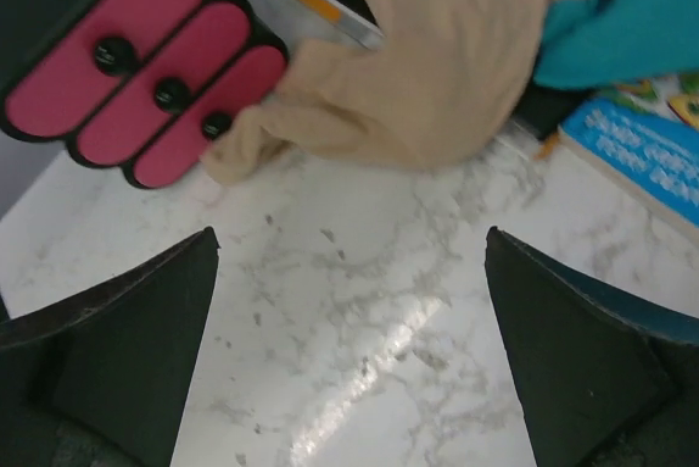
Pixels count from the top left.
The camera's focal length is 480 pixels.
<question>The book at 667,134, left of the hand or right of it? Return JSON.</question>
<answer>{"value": "right"}</answer>
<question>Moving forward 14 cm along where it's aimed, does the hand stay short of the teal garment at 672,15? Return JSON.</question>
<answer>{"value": true}</answer>
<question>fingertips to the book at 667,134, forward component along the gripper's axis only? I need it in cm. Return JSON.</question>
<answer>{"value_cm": 13.6}</answer>
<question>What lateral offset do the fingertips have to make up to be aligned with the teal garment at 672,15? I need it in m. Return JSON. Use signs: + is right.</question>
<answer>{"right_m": 0.199}</answer>
